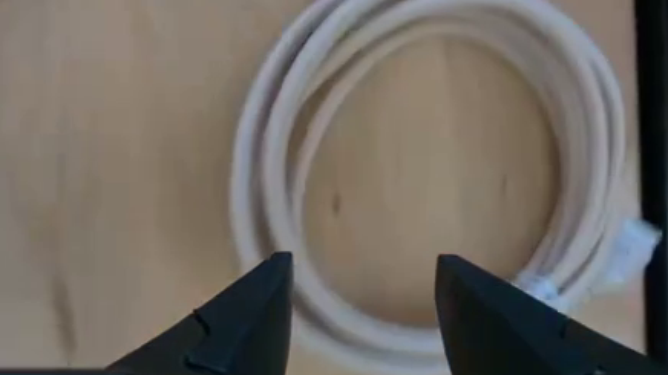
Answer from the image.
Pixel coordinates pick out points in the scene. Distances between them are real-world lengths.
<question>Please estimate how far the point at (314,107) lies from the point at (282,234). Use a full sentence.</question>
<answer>Going straight from the point at (314,107) to the point at (282,234) covers 4.1 cm.</answer>
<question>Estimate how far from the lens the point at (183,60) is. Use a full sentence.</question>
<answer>The point at (183,60) appears at a camera distance of 14.1 cm.</answer>
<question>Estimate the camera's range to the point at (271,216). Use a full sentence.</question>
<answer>The estimated depth of the point at (271,216) from the camera is 14.8 cm.</answer>
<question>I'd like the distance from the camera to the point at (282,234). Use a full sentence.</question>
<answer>Seen from the camera, the point at (282,234) lies at a depth of 14.9 cm.</answer>
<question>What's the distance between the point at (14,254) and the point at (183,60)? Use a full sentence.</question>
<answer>The straight-line distance between the point at (14,254) and the point at (183,60) is 7.1 cm.</answer>
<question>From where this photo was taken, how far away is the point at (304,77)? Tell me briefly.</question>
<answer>The depth at the point at (304,77) is 14.5 cm.</answer>
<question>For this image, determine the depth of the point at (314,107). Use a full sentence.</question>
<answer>The point at (314,107) lies at roughly 15.5 cm from the camera.</answer>
